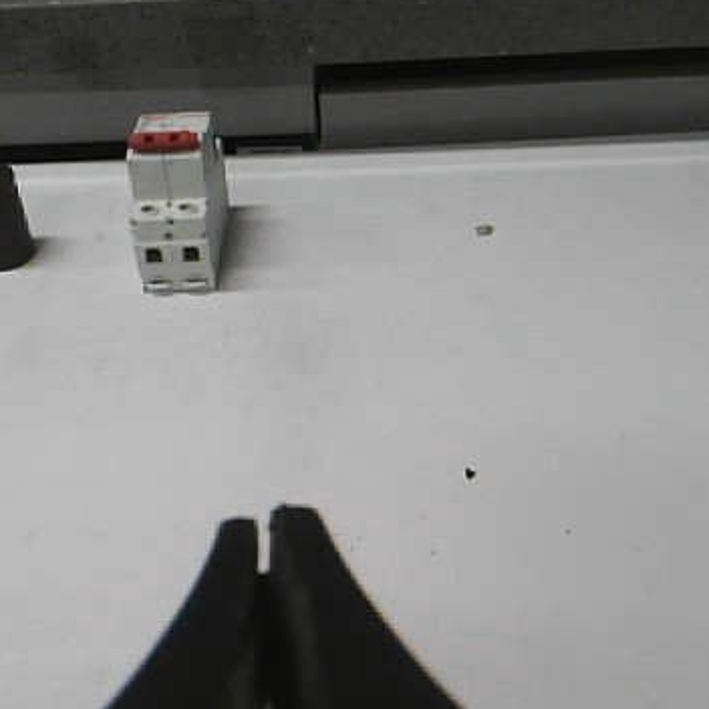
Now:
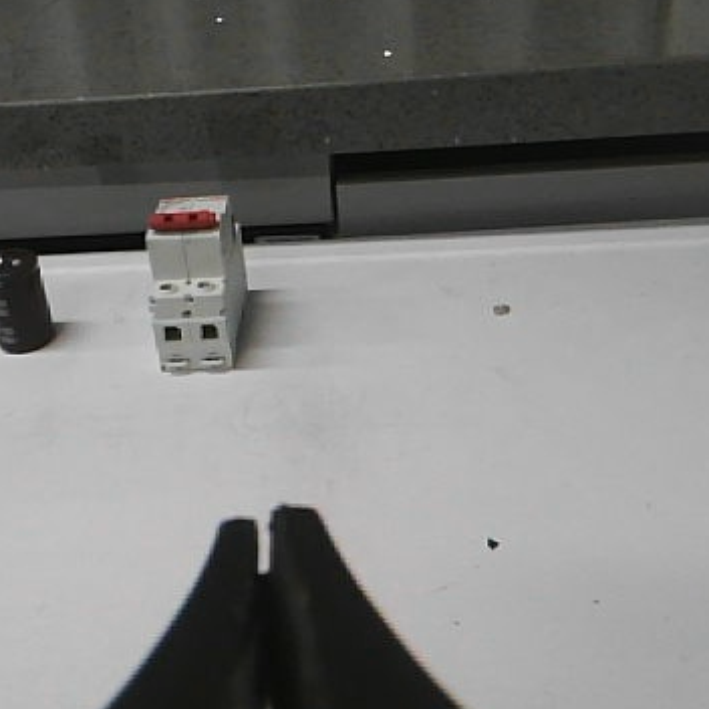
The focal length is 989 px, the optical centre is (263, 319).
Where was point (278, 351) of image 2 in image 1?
[261, 272]
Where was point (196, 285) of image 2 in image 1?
[177, 207]
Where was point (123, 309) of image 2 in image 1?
[104, 224]
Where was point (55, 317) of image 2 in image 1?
[34, 232]
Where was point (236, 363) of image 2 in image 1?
[219, 285]
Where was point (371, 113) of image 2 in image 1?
[357, 23]
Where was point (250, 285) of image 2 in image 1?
[232, 201]
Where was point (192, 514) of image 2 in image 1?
[177, 444]
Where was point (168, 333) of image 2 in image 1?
[149, 255]
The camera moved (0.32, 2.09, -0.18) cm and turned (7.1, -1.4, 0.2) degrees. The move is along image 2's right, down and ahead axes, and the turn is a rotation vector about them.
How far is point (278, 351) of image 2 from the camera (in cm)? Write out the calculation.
Match in image 1: (261, 272)
Lens distortion: small
With the camera's turn undone = (261, 272) rotated by (-7.1, 1.4, -0.2) degrees = (285, 395)
Shift in y = 395 - 351 = 44 px
Pixels from centre = 395 - 319 = 76 px
Depth = (focal length · move down - pixels from centre · move ahead) / shift = (989 · 2.09 - 76 · (-0.18)) / 44 = (2067.01 - (-13.68)) / 44 = 2080.69 / 44 = 47.3 cm
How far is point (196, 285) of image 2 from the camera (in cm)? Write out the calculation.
Match in image 1: (177, 207)
Lens distortion: small
With the camera's turn undone = (177, 207) rotated by (-7.1, 1.4, -0.2) degrees = (202, 330)
Shift in y = 330 - 285 = 45 px
Pixels from centre = 330 - 319 = 11 px
Depth = (focal length · move down - pixels from centre · move ahead) / shift = (989 · 2.09 - 11 · (-0.18)) / 45 = (2067.01 - (-1.98)) / 45 = 2068.99 / 45 = 46.0 cm
